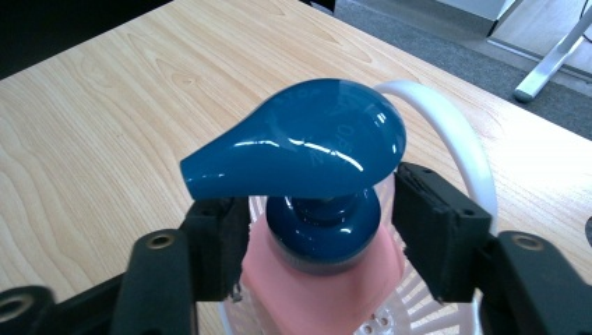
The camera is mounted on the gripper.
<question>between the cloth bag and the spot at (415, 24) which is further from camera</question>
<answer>Not in the image.</answer>
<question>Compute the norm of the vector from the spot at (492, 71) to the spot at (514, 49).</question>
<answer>0.192 m.</answer>
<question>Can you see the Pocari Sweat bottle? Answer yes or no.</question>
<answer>No.</answer>
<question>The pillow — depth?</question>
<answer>Can't see any pillow.</answer>
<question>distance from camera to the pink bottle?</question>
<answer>0.098 m.</answer>
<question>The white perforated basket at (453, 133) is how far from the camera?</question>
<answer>0.101 m.</answer>
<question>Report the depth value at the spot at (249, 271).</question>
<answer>0.110 m.</answer>
